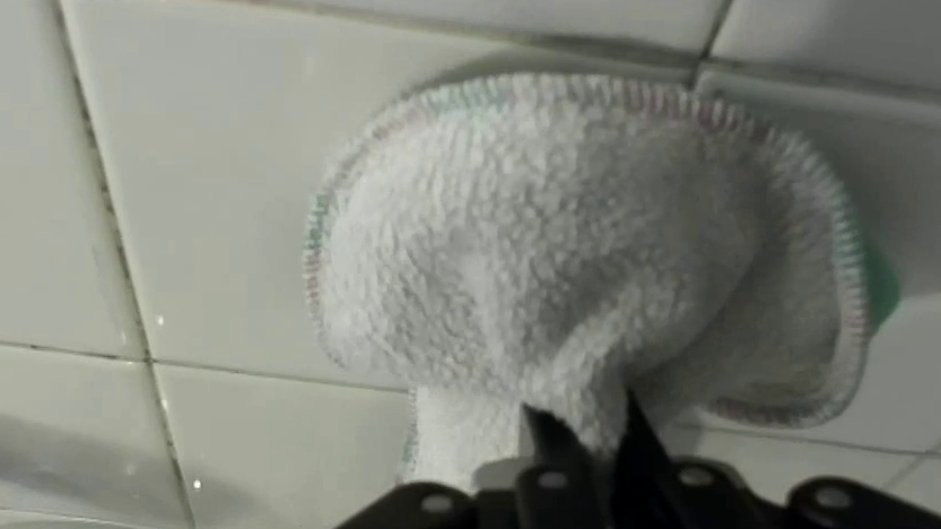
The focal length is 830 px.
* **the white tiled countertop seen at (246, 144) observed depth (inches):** 6.4
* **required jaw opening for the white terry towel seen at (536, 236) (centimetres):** 6.2
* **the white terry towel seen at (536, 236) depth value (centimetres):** 13.8
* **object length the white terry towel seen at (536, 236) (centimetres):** 10.3
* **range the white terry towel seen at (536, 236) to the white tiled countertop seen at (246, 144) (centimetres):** 6.3
